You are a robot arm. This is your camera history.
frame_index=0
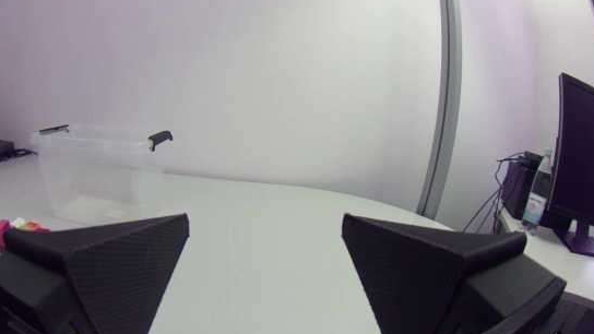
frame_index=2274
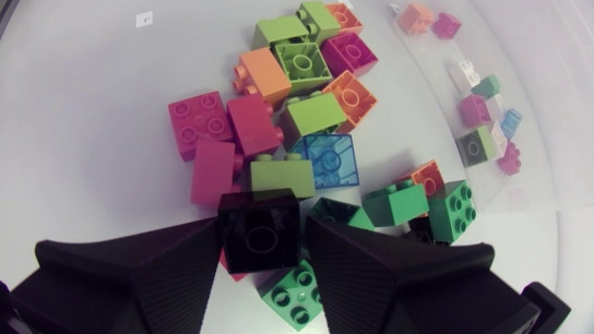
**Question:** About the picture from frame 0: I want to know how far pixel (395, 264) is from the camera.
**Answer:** 2.6 inches

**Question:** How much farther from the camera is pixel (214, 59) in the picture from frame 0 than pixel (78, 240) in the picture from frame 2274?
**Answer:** 23.0 inches

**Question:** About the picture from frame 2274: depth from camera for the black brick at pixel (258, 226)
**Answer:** 3.8 inches

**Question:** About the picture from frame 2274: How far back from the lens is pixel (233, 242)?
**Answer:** 3.8 inches

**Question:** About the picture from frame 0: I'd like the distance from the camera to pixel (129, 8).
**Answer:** 22.3 inches

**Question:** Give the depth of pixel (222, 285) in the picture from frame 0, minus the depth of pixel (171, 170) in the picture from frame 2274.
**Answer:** 7.0 inches

